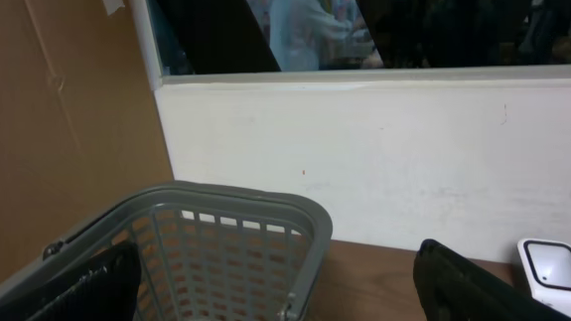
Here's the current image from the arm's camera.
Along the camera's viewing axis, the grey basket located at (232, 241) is 44 centimetres out.
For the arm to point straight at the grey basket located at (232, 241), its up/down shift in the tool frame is 24 centimetres down.
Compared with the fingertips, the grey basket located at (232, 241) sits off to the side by 6 centimetres left.
